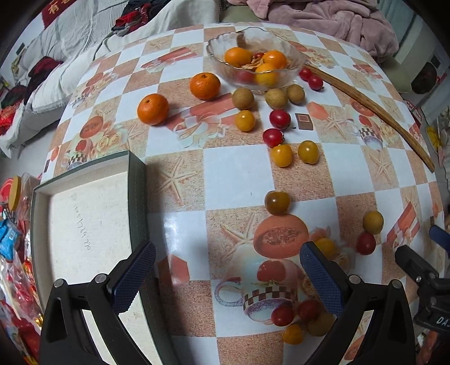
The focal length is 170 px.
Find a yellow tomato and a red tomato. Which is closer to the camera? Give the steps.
Yellow tomato: at (244, 121), depth ~ 16.5 cm
Red tomato: at (281, 317), depth ~ 11.3 cm
Depths: 11.3 < 16.5
Answer: red tomato
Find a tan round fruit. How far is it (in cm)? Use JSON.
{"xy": [242, 99], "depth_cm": 16.9}
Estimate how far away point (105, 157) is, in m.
0.139
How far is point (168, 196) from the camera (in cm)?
16.2
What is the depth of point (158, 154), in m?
0.175
